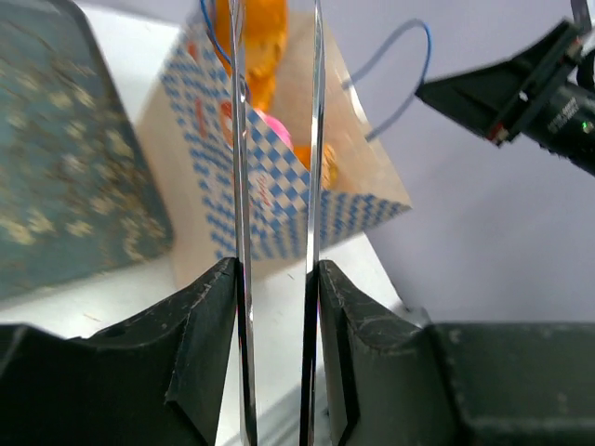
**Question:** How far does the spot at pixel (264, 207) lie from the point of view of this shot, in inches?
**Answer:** It's roughly 13.8in from the lens.

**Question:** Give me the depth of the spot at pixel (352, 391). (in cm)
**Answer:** It's about 6.1cm away.

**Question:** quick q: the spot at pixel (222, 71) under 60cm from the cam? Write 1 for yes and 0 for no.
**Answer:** 1

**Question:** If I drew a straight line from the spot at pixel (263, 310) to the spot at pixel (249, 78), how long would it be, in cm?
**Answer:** It's about 34.4cm.

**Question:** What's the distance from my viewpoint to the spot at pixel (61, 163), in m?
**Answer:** The depth is 0.451m.

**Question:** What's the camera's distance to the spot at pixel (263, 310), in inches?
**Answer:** 22.1in from the camera.

